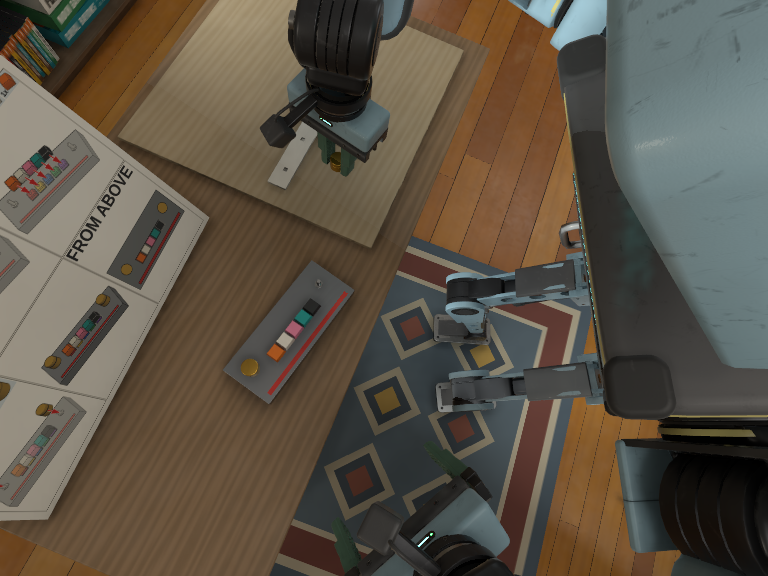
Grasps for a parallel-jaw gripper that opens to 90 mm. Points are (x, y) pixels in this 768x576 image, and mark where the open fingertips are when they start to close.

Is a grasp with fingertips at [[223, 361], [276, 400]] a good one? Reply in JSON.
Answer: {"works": false, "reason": "off_balance"}

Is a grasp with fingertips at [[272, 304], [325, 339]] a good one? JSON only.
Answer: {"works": true}

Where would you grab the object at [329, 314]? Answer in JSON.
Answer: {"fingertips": [[266, 311], [318, 349]]}

